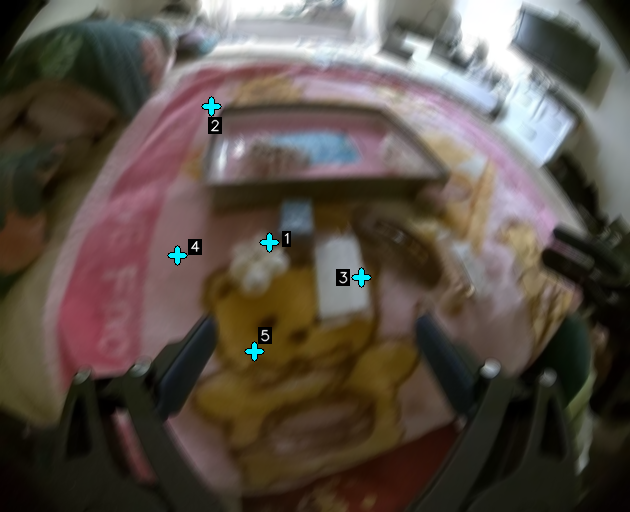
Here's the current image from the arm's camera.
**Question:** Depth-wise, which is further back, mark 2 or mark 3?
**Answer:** Mark 2

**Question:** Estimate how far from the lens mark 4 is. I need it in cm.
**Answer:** Around 20.3 cm

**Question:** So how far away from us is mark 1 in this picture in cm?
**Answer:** Around 22.4 cm

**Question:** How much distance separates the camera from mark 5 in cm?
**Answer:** Around 16.3 cm

